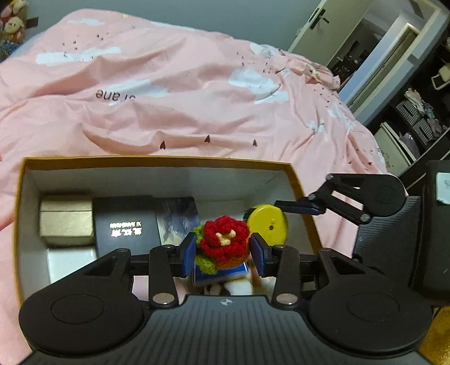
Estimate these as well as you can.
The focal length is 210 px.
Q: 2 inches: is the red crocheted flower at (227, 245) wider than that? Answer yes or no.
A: No.
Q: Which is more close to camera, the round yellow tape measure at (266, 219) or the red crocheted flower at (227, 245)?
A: red crocheted flower
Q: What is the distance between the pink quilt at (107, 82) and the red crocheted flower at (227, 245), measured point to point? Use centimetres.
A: 38.1
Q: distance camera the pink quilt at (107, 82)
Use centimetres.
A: 32.1
